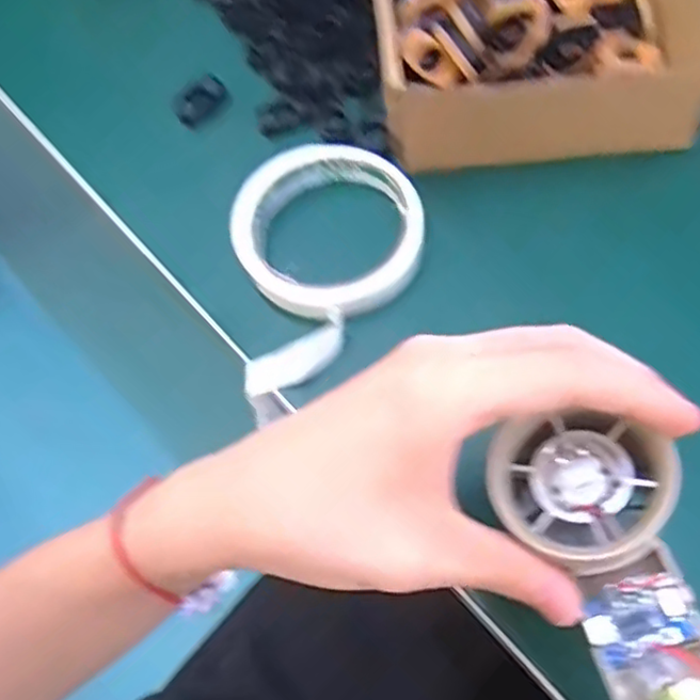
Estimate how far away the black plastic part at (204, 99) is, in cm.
39.5
